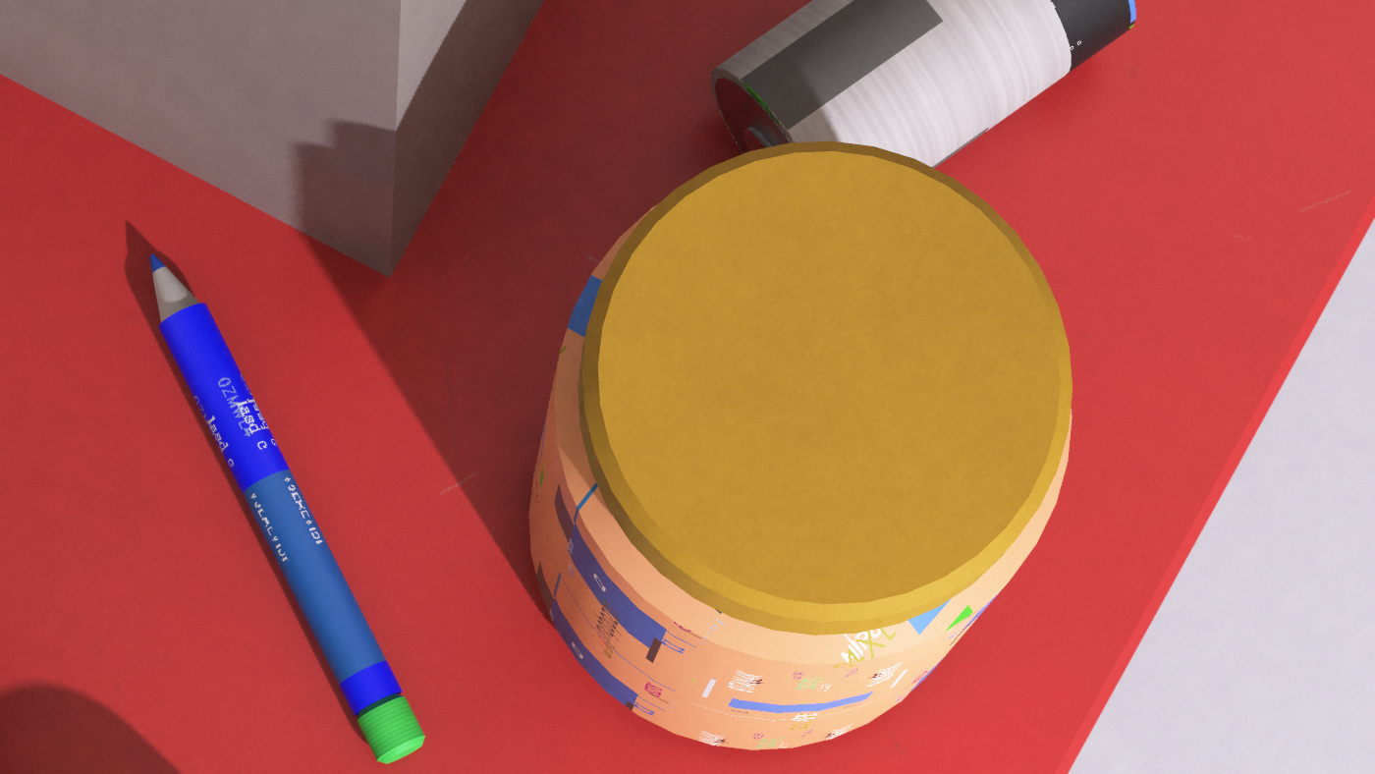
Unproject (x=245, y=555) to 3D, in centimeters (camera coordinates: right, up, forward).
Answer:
(-7.0, -2.7, 67.5)

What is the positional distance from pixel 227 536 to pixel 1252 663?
27.90 inches

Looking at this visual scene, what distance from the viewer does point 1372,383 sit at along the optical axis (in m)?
1.360

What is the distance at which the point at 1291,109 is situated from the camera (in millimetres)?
705

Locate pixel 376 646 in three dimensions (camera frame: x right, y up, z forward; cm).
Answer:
(-4.8, -4.0, 66.7)

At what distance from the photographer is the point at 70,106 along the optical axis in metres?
0.687

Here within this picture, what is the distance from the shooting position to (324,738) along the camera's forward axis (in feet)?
2.199

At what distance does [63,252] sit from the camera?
0.684 meters

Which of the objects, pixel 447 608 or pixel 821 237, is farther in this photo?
pixel 447 608

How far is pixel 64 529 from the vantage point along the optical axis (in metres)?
0.674

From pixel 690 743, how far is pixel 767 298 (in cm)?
12.0

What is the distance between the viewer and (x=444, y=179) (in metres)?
0.691

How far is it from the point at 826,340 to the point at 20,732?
16.4 centimetres

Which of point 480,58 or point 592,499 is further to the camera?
point 480,58

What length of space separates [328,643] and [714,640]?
0.329ft

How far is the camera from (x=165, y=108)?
2.157 feet
